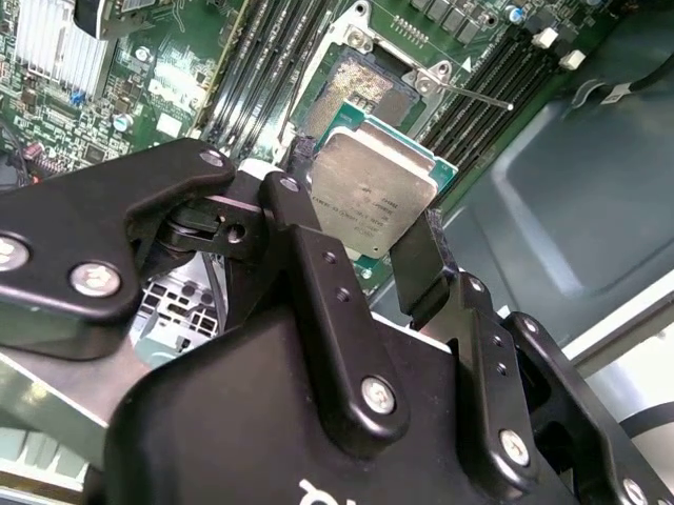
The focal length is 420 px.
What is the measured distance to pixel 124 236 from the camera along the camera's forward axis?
0.232 ft

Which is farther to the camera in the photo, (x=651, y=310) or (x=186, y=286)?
(x=186, y=286)

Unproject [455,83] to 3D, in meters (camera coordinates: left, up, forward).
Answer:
(-0.069, 0.096, 0.239)

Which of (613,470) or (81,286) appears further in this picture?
(613,470)

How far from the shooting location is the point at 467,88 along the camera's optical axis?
0.24 metres

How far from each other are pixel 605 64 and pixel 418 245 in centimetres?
16.3

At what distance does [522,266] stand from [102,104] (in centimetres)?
25.7

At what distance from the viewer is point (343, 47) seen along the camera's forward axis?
229 millimetres

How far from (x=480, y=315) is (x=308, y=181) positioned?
6.1cm

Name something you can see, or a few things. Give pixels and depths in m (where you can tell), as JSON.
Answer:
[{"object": "cpu", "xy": [374, 195], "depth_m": 0.145}, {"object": "thin locking lever", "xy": [476, 97]}]

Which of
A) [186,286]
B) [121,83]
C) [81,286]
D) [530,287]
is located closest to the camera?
[81,286]

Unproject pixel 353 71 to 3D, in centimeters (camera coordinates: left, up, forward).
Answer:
(-1.0, 10.1, 23.3)

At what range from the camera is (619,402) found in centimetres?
31.5

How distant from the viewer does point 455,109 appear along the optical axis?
245 mm

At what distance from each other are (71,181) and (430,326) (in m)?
0.09

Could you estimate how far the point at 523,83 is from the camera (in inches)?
9.26

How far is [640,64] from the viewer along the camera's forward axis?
19.3 cm

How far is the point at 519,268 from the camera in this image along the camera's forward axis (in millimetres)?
204
